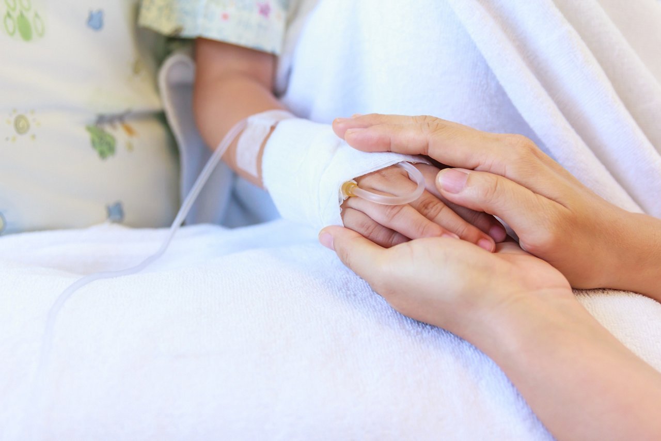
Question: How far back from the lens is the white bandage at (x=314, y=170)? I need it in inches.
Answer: 16.1 in

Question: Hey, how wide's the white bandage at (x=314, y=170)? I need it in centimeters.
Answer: 6.7 cm

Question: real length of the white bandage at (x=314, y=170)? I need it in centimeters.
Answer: 10.5 cm

